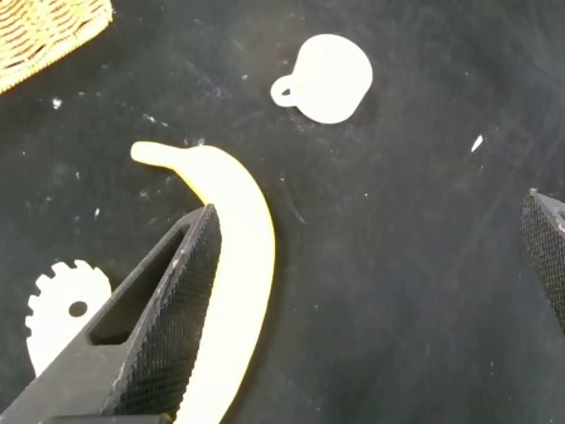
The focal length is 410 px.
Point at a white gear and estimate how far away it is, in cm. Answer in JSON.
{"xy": [62, 303], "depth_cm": 22.3}
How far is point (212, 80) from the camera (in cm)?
29.9
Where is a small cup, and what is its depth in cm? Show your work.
Position in the image: (326, 77)
Opposite edges: (302, 112), (354, 43)
Apparent size = √((354 - 302)² + (112 - 43)²) = 86 px
Real size ≈ 6.4 cm
Distance from the camera = focal length × real size / apparent size = 410 × 6.4 / 86 = 30.5 cm
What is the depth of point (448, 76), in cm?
37.7
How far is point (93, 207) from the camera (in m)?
0.246
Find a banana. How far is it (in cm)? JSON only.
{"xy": [238, 278], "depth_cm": 23.3}
